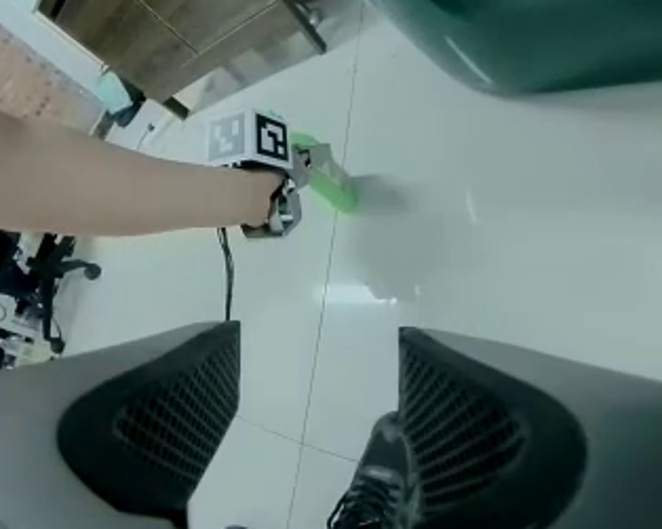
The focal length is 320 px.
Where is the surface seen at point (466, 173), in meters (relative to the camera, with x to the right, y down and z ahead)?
(0.217, -0.135, 0.467)

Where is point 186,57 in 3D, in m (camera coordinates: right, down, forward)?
(-0.486, -0.654, 0.838)

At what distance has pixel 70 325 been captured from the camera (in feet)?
3.863

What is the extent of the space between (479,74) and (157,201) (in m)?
0.494

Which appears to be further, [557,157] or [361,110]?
[361,110]

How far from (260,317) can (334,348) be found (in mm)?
174

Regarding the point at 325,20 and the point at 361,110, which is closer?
the point at 361,110

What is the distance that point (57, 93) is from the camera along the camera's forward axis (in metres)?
1.717

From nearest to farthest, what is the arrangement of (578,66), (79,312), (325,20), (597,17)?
(597,17) < (578,66) < (325,20) < (79,312)

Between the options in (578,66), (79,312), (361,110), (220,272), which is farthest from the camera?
(79,312)

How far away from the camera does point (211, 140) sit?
1.077ft

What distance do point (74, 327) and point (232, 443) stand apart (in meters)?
1.038

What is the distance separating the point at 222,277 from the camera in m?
0.717

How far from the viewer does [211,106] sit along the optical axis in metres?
1.088

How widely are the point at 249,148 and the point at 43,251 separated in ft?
5.406

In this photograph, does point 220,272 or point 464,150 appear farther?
point 220,272

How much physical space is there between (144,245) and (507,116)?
108.6 cm

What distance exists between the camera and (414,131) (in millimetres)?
545

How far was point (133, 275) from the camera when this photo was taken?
96.6 centimetres

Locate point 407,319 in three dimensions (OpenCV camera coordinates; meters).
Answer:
(0.109, 0.081, 0.465)

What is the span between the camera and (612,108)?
1.135 feet

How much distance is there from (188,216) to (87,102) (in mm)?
2706

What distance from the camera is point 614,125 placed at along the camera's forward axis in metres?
0.343
